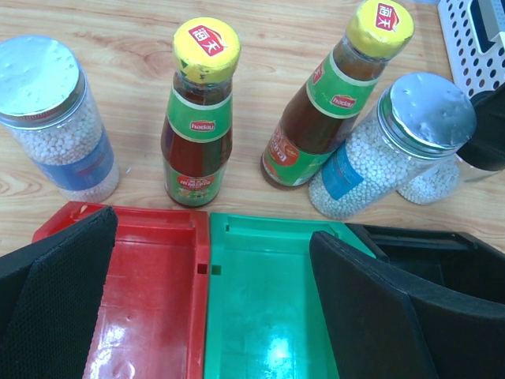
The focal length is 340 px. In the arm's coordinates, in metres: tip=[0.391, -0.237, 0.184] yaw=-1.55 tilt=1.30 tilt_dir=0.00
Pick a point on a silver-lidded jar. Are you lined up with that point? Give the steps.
Silver-lidded jar: at (34, 92)
Where the gripper would land, going straight down: (199, 273)
Error right in the picture ≈ -0.100 m
Error up in the picture ≈ 0.082 m
Picture right, in the arm's axes = (cos(yaw), sin(yaw)) = (cos(-1.55), sin(-1.55)) = (0.021, -1.000)
Picture up, in the arm's axes = (-sin(yaw), cos(yaw)) = (1.000, 0.021)
Move = error right × picture right + error up × picture up = -0.100 × (0.021, -1.000) + 0.082 × (1.000, 0.021) = (0.080, 0.102) m
Goal = tip + move = (0.391, -0.237) + (0.080, 0.102) = (0.471, -0.135) m
Length of the move = √(0.080² + 0.102²) = 0.130 m
Lined up (within 0.02 m)? 0.130 ≥ 0.02, so no
